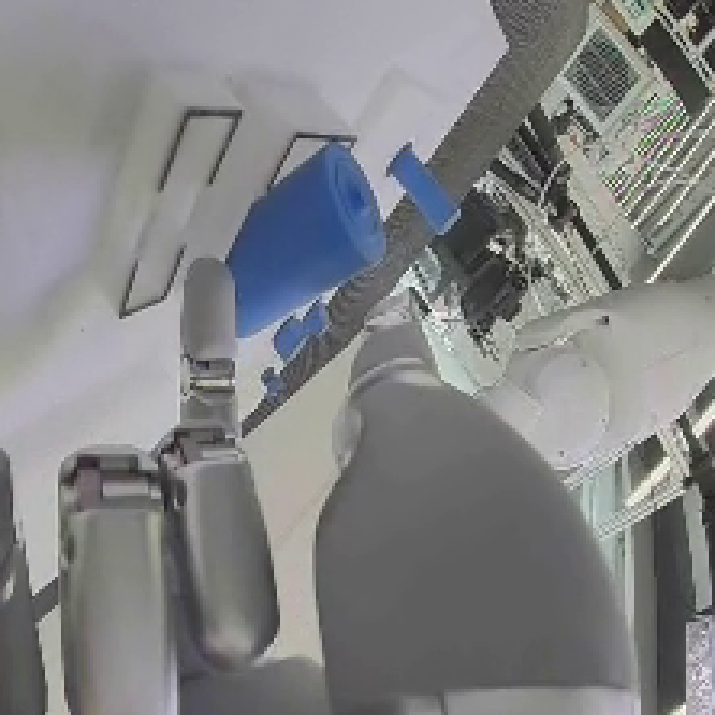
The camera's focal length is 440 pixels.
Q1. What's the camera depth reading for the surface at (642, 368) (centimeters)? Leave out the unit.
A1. 34.2

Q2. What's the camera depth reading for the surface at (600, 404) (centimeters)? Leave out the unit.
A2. 33.5

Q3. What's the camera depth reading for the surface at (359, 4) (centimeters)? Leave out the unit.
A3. 12.3

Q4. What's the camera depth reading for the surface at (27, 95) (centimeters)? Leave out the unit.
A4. 5.9

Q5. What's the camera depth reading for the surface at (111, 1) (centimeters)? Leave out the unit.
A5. 6.1

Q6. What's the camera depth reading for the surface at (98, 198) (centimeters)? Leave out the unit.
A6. 9.0

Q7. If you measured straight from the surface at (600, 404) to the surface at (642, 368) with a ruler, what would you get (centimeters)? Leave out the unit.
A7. 5.4

